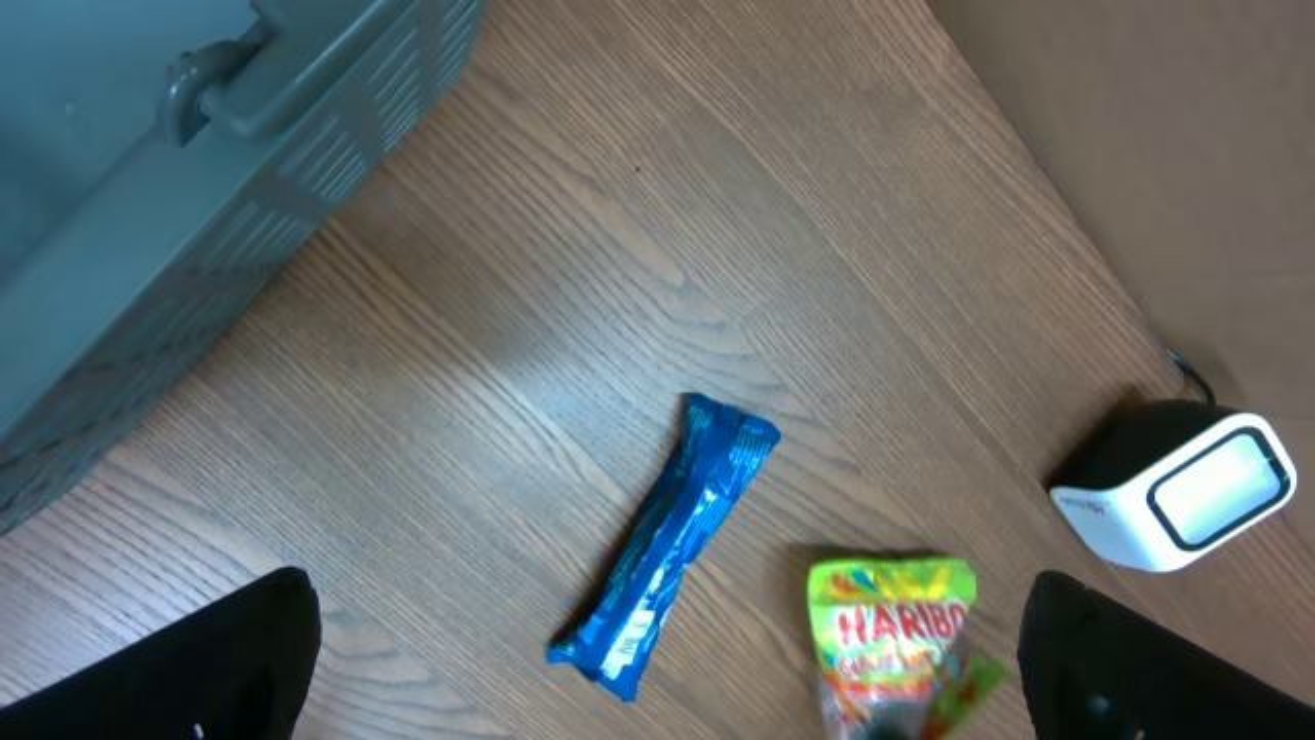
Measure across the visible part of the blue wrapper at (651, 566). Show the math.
Real size ~ 18.5 cm
Edges: (589, 680), (737, 411)
Apparent size = sqrt((737 - 589)**2 + (680 - 411)**2) = 307 px
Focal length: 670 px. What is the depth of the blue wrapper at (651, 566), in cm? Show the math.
Distance from the camera = focal length * real size / apparent size = 670 * 18.5 / 307 = 40.4 cm
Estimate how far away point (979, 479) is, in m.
0.500
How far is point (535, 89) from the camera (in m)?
0.387
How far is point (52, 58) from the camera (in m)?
0.325
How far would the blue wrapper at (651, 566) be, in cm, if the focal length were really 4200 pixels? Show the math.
Distance from the camera = focal length * real size / apparent size = 4200 * 18.5 / 307 = 253.1 cm
